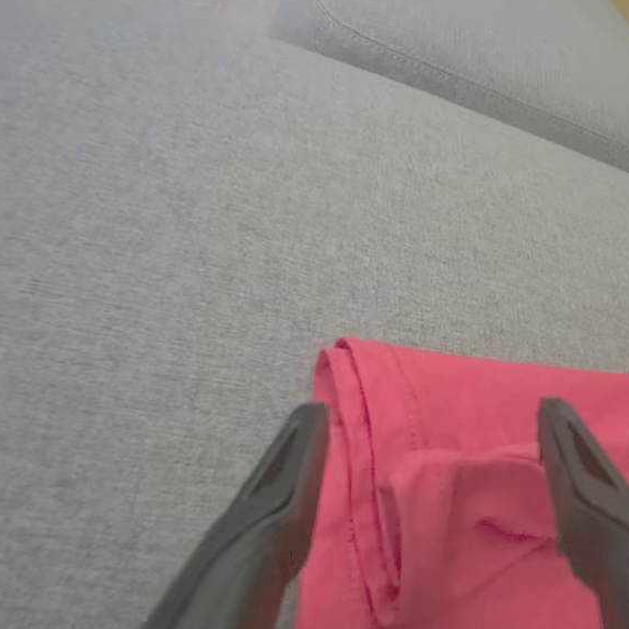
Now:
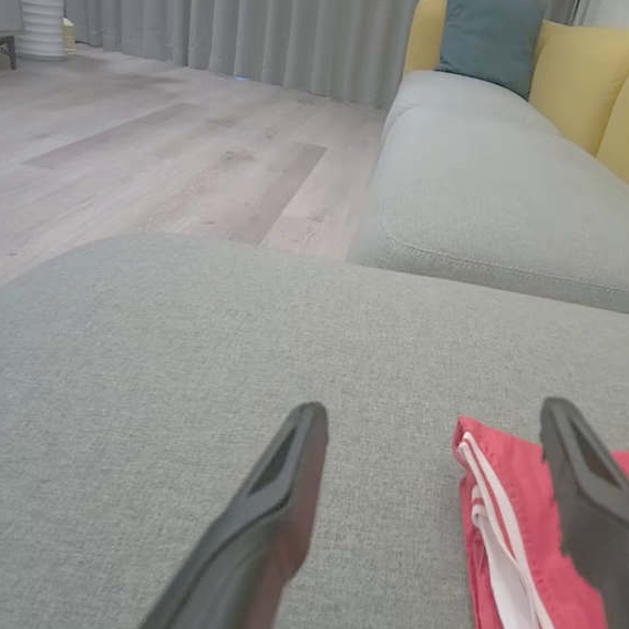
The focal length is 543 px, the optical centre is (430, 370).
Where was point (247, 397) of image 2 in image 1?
[85, 220]
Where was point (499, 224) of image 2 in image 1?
[470, 20]
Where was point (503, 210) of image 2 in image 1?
[476, 3]
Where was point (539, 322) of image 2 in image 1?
[517, 160]
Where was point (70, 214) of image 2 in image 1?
out of view
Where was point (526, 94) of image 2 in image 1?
out of view
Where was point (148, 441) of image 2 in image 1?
out of view
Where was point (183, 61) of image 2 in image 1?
out of view
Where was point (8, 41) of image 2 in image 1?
out of view
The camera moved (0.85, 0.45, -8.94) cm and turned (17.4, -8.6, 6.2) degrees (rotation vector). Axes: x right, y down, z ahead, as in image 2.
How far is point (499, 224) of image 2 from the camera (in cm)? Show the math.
In image 1: (470, 20)
Lens distortion: too large to triangulate
Estimated depth ≈ 70.8 cm
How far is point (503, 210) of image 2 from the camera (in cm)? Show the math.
In image 1: (476, 3)
Lens distortion: too large to triangulate
Estimated depth ≈ 73.9 cm
